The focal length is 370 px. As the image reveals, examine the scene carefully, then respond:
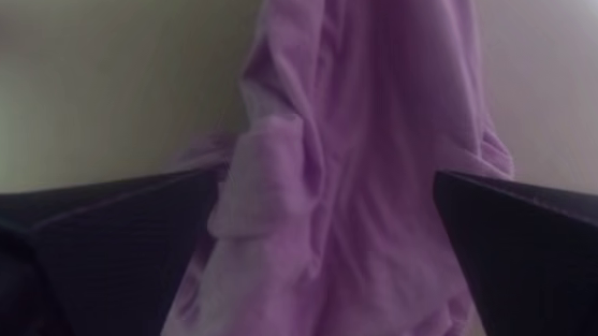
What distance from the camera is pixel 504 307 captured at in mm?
74

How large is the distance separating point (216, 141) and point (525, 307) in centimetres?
19.3

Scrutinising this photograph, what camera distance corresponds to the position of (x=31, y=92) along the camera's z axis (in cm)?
21.9

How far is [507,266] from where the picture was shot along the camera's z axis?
0.237 feet

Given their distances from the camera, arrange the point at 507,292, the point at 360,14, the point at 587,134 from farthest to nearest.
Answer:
1. the point at 587,134
2. the point at 360,14
3. the point at 507,292

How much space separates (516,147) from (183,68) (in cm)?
24.9

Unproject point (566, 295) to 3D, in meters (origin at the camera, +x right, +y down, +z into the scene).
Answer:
(0.047, 0.027, 0.052)

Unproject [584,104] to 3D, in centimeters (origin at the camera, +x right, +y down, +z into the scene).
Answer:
(25.7, -4.3, 25.8)

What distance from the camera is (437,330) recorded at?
0.614ft

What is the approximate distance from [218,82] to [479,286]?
0.20 metres

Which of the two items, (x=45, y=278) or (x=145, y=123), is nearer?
(x=45, y=278)

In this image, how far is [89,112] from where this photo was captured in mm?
222

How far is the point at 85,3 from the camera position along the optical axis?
0.757 ft

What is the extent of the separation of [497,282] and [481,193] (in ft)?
0.07

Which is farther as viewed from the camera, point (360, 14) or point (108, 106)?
point (108, 106)

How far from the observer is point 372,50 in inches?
6.83

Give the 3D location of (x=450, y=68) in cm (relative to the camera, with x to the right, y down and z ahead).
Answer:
(7.1, -4.5, 15.8)

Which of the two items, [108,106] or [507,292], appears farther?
[108,106]

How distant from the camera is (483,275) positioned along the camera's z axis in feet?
0.27

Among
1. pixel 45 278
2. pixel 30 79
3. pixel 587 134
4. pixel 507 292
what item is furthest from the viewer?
pixel 587 134

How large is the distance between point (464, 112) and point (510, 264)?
4.12 inches

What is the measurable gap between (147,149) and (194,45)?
0.08m

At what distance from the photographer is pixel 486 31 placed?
257 mm
